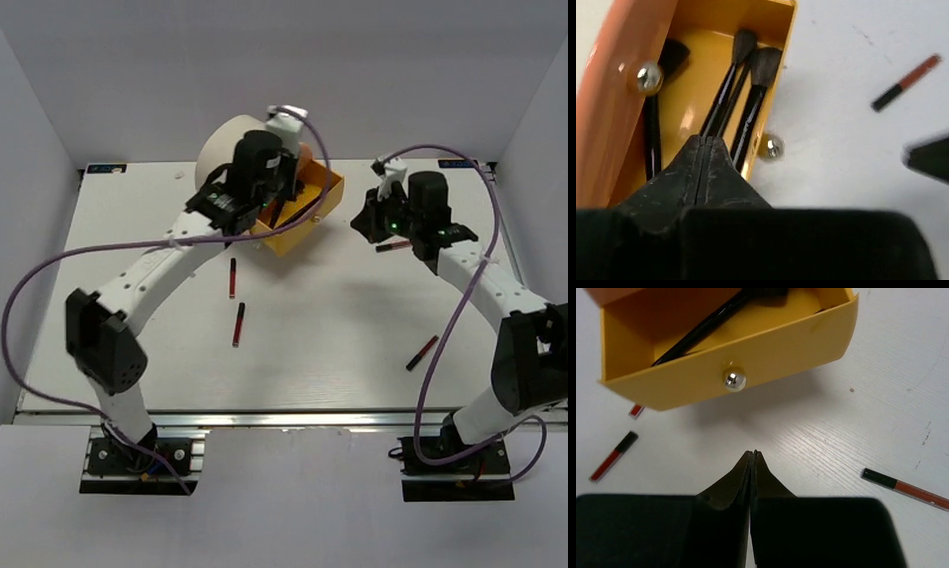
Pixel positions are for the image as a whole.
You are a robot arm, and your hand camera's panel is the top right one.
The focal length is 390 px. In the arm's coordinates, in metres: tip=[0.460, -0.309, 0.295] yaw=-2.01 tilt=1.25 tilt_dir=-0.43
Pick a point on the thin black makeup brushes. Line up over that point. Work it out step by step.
Thin black makeup brushes: at (722, 90)
Where the gripper would land: (726, 211)
Gap right in the image ≈ 0.000 m
Gap up in the image ≈ 0.095 m
Image right, in the arm's axes = (cos(yaw), sin(yaw)) = (cos(-2.01), sin(-2.01)) = (-0.425, -0.905)
Image up, in the arm's axes = (-sin(yaw), cos(yaw)) = (0.905, -0.425)
Move = gap right × image right + gap up × image up = 0.000 × (-0.425, -0.905) + 0.095 × (0.905, -0.425) = (0.086, -0.040) m
Target = tip + move = (0.460, -0.309) + (0.086, -0.040) = (0.546, -0.349) m
Length of the move = √(0.086² + (-0.040)²) = 0.095 m
Lined up before moving (within 0.02 m)? 0.095 ≥ 0.02, so no
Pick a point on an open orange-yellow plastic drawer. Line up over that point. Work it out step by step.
Open orange-yellow plastic drawer: at (719, 13)
Where the gripper would land: (726, 211)
Gap right in the image ≈ -0.003 m
Gap up in the image ≈ 0.155 m
Image right, in the arm's axes = (cos(yaw), sin(yaw)) = (cos(-2.01), sin(-2.01)) = (-0.425, -0.905)
Image up, in the arm's axes = (-sin(yaw), cos(yaw)) = (0.905, -0.425)
Move = gap right × image right + gap up × image up = -0.003 × (-0.425, -0.905) + 0.155 × (0.905, -0.425) = (0.142, -0.063) m
Target = tip + move = (0.460, -0.309) + (0.142, -0.063) = (0.602, -0.372) m
Length of the move = √(0.142² + (-0.063)²) = 0.155 m
Lined up before moving (within 0.02 m)? 0.155 ≥ 0.02, so no
